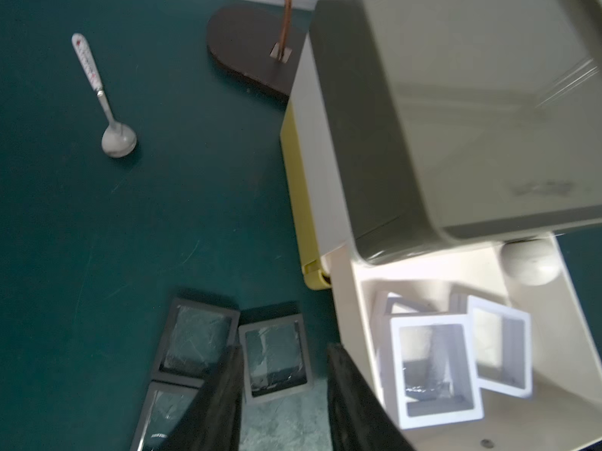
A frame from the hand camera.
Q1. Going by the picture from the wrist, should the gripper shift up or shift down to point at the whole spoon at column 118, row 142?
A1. up

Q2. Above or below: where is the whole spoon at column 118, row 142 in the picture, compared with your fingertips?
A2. above

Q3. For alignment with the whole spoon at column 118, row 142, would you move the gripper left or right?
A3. left

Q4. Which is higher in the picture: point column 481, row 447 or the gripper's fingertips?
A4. the gripper's fingertips

